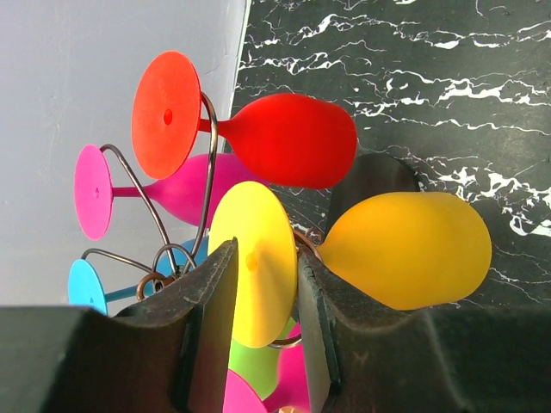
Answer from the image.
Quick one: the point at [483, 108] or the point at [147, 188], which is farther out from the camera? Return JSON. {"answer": "point at [483, 108]"}
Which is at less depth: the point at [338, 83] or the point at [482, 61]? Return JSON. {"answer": "point at [482, 61]"}
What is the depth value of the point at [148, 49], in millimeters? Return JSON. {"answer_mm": 545}
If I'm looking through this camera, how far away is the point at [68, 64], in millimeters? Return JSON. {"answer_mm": 477}
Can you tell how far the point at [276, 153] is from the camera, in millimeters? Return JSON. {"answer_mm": 248}
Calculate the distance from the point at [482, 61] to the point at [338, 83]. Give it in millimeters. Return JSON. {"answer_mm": 185}
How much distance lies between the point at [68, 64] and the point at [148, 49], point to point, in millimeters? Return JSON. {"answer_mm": 125}
